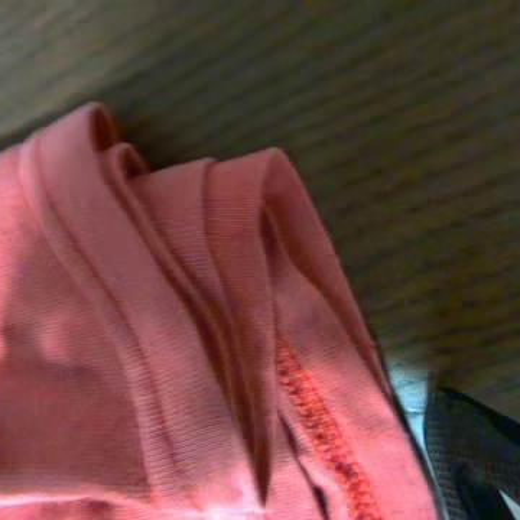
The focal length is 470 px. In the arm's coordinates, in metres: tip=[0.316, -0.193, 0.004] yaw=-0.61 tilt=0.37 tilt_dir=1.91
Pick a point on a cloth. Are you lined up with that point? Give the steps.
Cloth: at (88, 291)
Where the gripper would land: (191, 430)
Offset right in the picture ≈ -0.024 m
Offset up in the picture ≈ 0.026 m
Picture right, in the arm's axes = (cos(yaw), sin(yaw)) = (cos(-0.61), sin(-0.61)) = (0.820, -0.573)
Picture up, in the arm's axes = (-sin(yaw), cos(yaw)) = (0.573, 0.820)
Move = offset right × picture right + offset up × picture up = -0.024 × (0.820, -0.573) + 0.026 × (0.573, 0.820) = (-0.005, 0.035) m
Goal = tip + move = (0.316, -0.193) + (-0.005, 0.035) = (0.311, -0.158) m
Length of the move = √((-0.005)² + 0.035²) = 0.035 m
Lined up (within 0.02 m)? 0.035 ≥ 0.02, so no
